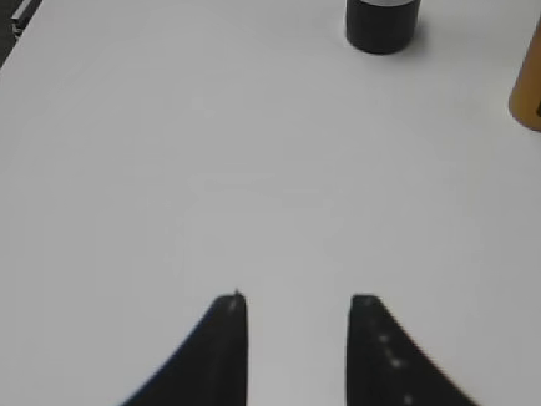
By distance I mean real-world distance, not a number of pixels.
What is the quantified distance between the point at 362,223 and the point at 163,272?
0.434 feet

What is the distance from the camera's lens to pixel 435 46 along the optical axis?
1.701 ft

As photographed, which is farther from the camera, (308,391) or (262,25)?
(262,25)

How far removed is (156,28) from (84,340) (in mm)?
308

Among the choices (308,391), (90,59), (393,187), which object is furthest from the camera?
(90,59)

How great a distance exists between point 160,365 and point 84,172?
0.540ft

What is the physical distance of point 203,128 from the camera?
469 mm

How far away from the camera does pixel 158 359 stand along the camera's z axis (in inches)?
13.90

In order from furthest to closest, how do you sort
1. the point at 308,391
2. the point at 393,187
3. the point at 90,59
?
the point at 90,59 → the point at 393,187 → the point at 308,391

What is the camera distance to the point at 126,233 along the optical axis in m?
0.409

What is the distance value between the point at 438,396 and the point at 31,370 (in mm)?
320

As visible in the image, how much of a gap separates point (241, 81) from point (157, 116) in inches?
2.96

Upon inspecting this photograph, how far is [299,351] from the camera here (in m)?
0.352

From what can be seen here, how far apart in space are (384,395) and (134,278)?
1.046 ft

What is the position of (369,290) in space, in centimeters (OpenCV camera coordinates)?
(6.1, 5.4, 37.4)

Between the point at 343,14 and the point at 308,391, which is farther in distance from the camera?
the point at 343,14

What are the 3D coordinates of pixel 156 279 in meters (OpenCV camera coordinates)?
(-0.071, 0.048, 0.386)

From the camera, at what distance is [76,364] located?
1.161ft

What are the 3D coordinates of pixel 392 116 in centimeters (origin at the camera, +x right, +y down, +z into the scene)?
(9.4, -6.7, 46.8)

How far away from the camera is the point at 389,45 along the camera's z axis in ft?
1.660

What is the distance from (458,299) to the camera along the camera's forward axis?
1.206 ft

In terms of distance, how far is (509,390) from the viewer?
0.333m

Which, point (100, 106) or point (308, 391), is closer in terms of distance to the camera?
point (308, 391)
